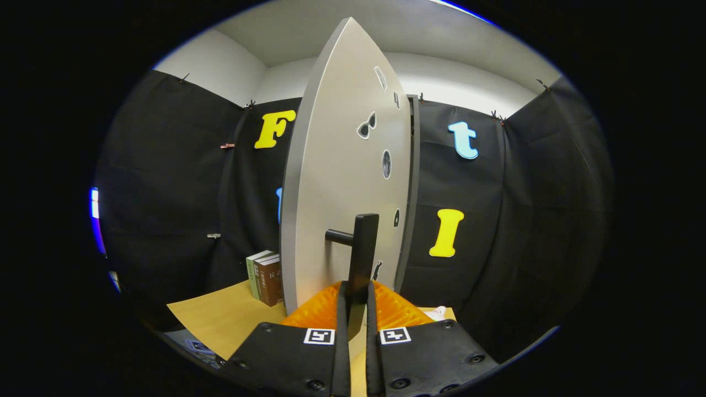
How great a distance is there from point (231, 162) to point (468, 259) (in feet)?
5.526

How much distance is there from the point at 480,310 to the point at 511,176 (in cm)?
103.3

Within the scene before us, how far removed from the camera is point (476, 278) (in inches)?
37.03

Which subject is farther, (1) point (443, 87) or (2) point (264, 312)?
(1) point (443, 87)

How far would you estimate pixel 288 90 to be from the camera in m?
1.022

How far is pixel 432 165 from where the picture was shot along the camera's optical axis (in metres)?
0.971

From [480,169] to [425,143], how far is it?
1.321 ft

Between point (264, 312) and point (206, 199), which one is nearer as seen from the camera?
point (264, 312)

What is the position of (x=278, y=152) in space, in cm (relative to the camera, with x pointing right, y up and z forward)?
(-44.3, 34.0, 89.9)

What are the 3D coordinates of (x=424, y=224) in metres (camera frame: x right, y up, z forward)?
(0.384, -0.122, 0.991)

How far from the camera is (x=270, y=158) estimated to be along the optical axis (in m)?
0.909

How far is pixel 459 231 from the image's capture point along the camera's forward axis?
95.9 cm

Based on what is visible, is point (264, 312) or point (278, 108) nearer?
point (264, 312)

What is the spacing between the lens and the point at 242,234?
96.6 cm

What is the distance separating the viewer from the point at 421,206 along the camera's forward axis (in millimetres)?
991

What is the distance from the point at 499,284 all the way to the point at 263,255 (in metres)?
1.344

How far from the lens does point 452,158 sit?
95.0 centimetres

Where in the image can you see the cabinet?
(368, 187)
